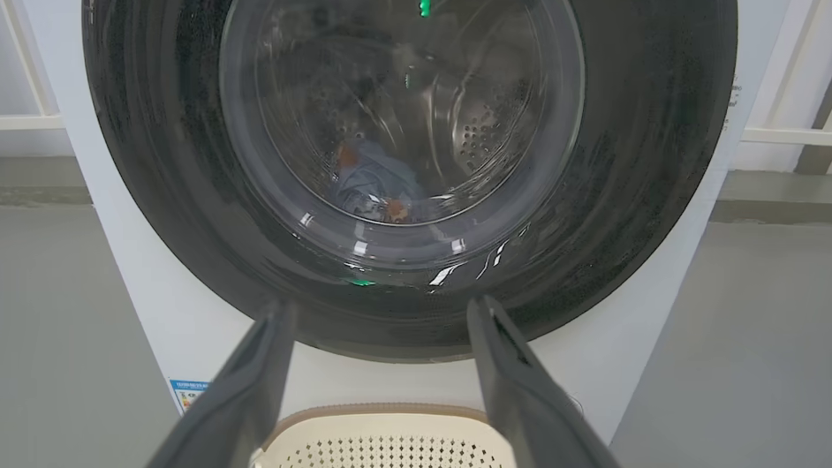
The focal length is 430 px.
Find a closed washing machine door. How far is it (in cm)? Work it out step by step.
Pixel: (624, 147)
Edge pixels: (106, 144), (715, 144)
Apparent span = 715 − 106 = 609 px
Actual span ≈ 45.7 cm
Depth = focal length × actual span ÷ apparent span = 430 × 45.7 ÷ 609 = 32.3 cm
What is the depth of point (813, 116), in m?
1.155
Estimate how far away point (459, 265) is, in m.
0.408
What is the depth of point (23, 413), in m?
0.613
